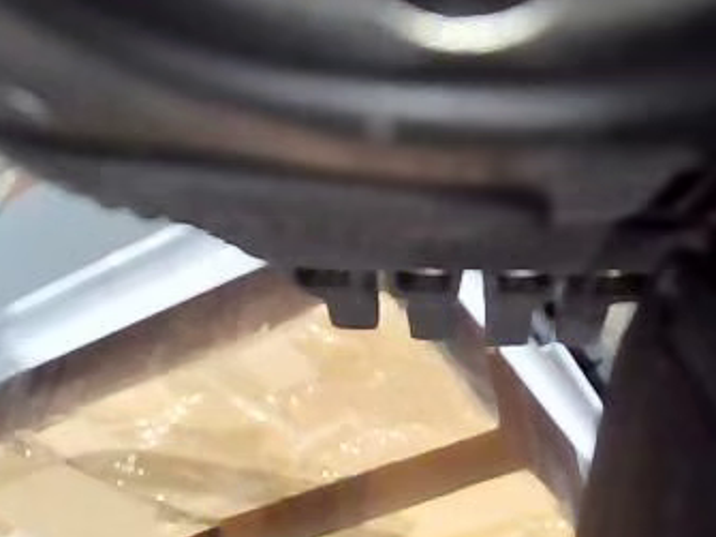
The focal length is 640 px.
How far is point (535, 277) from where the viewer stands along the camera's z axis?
3.73 inches

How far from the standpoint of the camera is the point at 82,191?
0.225 ft

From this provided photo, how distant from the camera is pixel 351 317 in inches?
5.00

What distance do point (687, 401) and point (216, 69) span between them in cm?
4.5

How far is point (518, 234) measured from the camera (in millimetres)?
61

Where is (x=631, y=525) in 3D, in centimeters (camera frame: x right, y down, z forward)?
(2.4, 2.3, 5.1)

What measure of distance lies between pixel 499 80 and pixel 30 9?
0.112 ft

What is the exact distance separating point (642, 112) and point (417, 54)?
0.017 m

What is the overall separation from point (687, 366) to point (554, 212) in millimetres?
17

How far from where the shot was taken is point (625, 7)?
0.045 meters

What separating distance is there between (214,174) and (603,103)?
0.107 feet

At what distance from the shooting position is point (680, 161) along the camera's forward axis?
0.160 feet

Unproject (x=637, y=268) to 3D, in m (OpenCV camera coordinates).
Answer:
(0.029, 0.000, 0.063)

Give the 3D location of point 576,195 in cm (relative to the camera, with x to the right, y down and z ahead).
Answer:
(1.8, -0.6, 5.3)

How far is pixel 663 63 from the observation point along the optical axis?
0.149ft

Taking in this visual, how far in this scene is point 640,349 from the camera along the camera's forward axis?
0.187ft

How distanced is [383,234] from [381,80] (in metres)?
0.019

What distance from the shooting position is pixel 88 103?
0.057 metres
